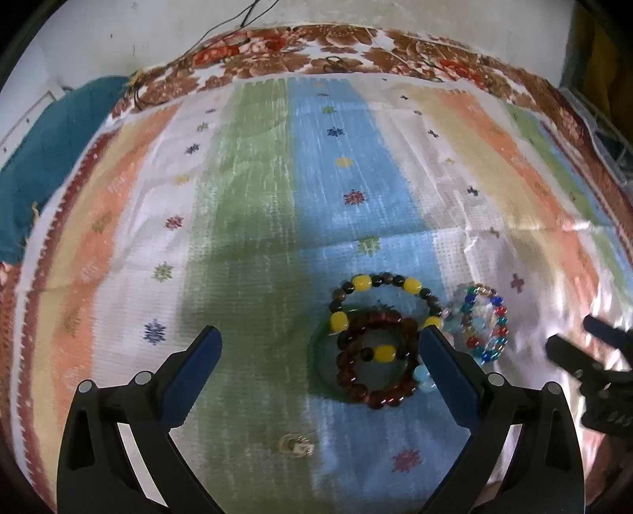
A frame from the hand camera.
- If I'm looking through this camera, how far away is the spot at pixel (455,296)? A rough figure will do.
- 18 cm.
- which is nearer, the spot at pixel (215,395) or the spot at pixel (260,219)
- The spot at pixel (215,395).
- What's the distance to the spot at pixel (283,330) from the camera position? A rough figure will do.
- 17 cm.
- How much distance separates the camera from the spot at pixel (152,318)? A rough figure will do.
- 17 cm.
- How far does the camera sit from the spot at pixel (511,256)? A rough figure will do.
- 19 cm.
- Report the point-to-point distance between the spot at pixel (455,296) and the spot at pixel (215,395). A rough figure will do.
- 20 cm.
